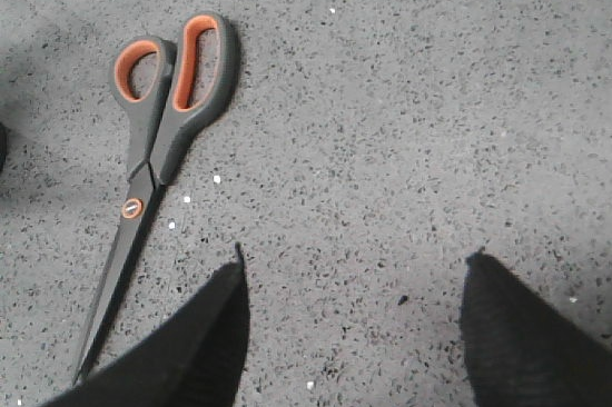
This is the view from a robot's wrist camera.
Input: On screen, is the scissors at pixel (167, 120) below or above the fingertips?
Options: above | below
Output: above
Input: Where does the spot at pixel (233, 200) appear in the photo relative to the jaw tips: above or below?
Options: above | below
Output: above
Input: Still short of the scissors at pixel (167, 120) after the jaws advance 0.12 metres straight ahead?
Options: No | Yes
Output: Yes
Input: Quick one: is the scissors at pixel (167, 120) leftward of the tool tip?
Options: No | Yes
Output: Yes
